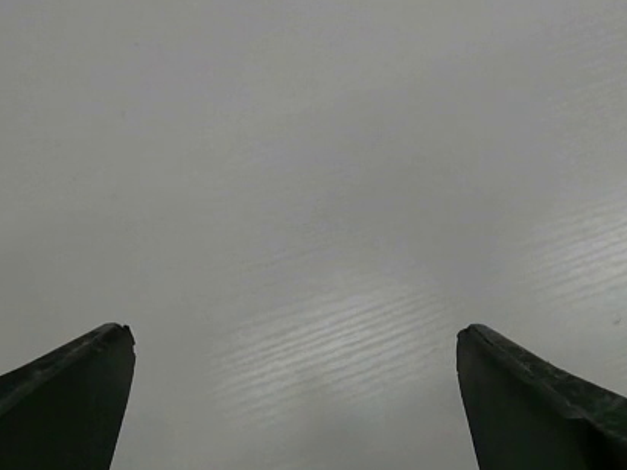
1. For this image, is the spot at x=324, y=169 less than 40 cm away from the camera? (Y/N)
Y.
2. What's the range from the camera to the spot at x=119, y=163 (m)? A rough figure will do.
0.31 m.
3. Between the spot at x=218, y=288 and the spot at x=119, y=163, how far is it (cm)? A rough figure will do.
9 cm.
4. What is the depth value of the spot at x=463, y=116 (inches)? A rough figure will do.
11 in.
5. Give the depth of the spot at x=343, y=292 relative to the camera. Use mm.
275 mm.
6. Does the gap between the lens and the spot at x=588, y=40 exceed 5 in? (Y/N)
Y.
